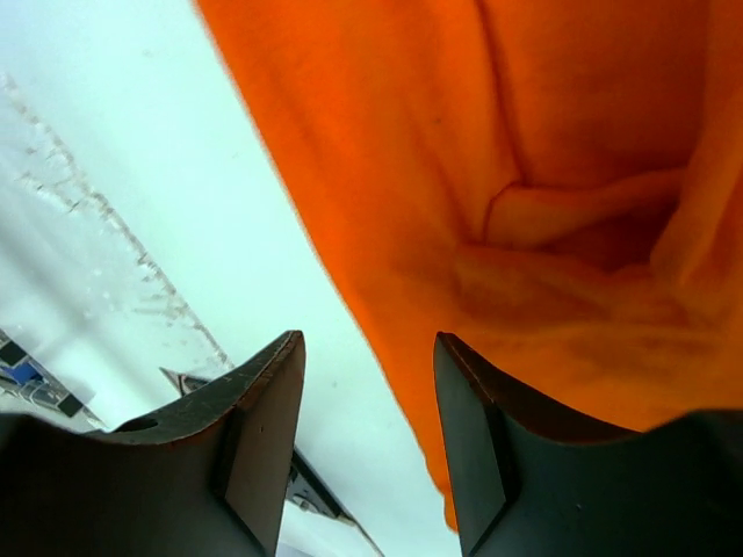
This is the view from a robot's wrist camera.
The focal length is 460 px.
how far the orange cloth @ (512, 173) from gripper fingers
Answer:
68 millimeters
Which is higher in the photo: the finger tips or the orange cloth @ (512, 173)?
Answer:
the orange cloth @ (512, 173)
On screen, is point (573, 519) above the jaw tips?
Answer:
no
